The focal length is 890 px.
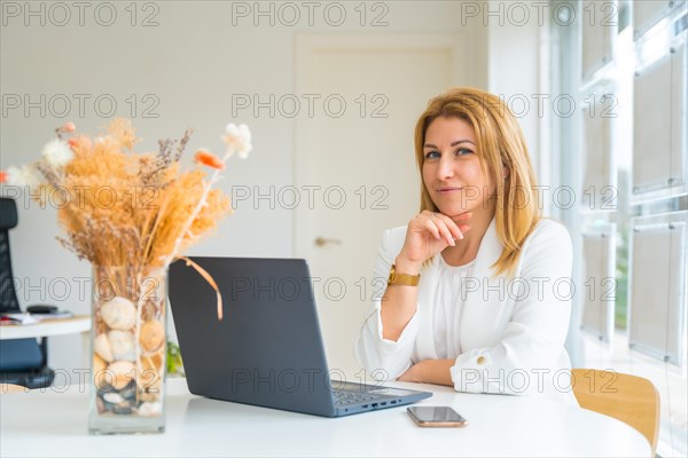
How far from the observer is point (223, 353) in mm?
1414

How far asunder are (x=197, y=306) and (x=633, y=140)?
201 centimetres

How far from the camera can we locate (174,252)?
46.6 inches

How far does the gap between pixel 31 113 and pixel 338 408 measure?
4.25 metres

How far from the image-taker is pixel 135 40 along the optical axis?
16.6ft

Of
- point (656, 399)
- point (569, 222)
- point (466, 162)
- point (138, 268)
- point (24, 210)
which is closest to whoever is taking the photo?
point (138, 268)

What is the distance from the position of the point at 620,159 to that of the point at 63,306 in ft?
10.7

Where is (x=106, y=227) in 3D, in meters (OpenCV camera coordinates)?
(-0.30, 0.00, 1.14)

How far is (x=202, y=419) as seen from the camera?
1.29 m

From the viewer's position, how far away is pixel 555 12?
13.8ft

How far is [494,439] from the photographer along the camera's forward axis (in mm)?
1150

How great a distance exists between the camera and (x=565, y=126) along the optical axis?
13.6ft

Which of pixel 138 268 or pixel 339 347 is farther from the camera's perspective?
pixel 339 347

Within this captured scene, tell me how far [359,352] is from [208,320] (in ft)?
1.82

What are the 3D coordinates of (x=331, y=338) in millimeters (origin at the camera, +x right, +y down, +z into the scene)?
(-69, 624, 5062)

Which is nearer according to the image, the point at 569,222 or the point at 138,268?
the point at 138,268

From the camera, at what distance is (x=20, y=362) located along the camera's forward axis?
4.04 m

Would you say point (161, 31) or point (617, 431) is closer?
point (617, 431)

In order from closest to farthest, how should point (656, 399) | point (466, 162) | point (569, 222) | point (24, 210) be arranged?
1. point (656, 399)
2. point (466, 162)
3. point (569, 222)
4. point (24, 210)

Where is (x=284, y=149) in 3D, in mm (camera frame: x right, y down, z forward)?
(-333, -449, 5004)

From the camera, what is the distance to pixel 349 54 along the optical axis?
5.07 metres

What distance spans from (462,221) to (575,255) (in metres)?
2.04

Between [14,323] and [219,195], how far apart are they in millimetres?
2452
